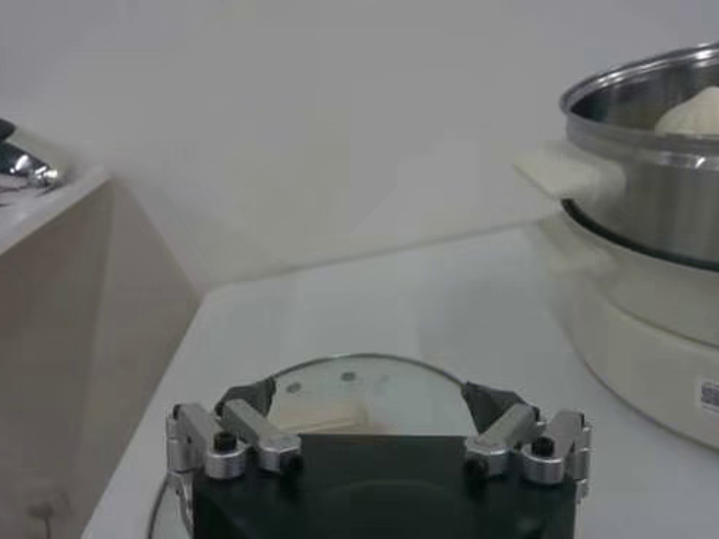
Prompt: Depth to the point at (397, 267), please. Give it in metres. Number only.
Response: 0.641

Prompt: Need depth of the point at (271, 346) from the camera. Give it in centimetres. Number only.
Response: 55.0

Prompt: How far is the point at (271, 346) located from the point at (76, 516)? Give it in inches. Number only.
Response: 31.1

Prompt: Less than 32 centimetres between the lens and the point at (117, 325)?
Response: no

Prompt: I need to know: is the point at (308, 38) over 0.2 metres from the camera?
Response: yes

